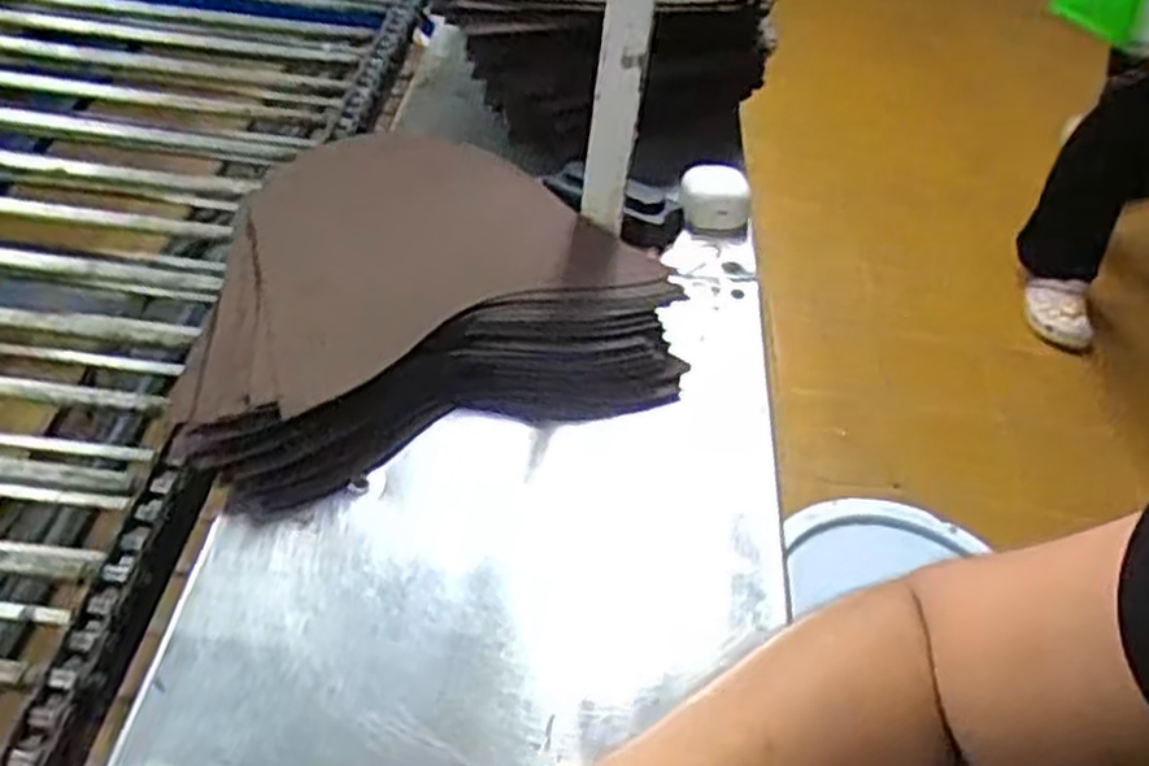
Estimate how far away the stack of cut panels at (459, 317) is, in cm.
64.3
